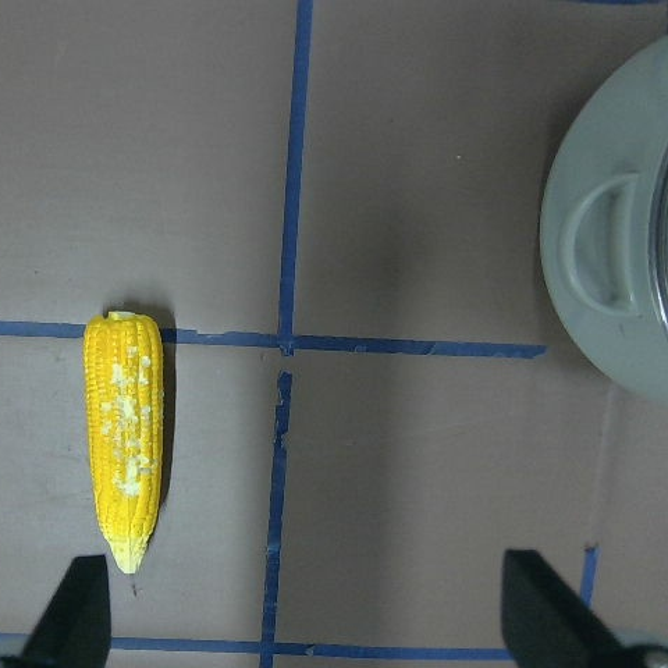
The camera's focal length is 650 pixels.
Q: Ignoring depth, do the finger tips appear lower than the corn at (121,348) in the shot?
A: yes
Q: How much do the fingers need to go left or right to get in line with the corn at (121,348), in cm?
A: 9.4 cm to the left
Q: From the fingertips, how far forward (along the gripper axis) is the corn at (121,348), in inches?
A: 9.7 in
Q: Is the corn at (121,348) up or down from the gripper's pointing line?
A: up
